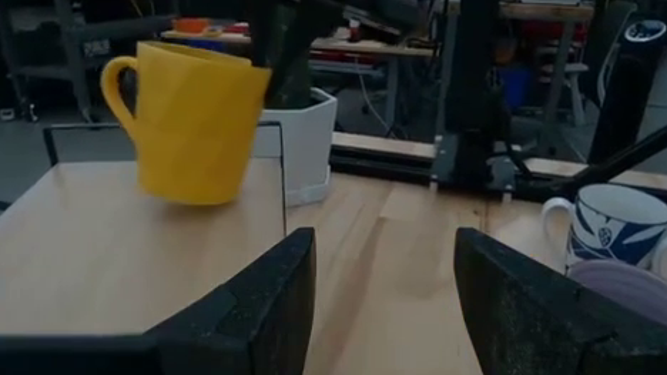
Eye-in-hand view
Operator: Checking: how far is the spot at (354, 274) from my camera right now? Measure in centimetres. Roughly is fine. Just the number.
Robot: 51
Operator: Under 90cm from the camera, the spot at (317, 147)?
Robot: Yes
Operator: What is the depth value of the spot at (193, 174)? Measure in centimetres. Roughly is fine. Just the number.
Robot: 32
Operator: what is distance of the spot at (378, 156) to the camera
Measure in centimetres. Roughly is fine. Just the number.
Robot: 78
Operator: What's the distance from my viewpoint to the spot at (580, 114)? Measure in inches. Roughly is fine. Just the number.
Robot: 102
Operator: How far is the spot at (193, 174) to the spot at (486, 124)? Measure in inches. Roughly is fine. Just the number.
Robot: 18
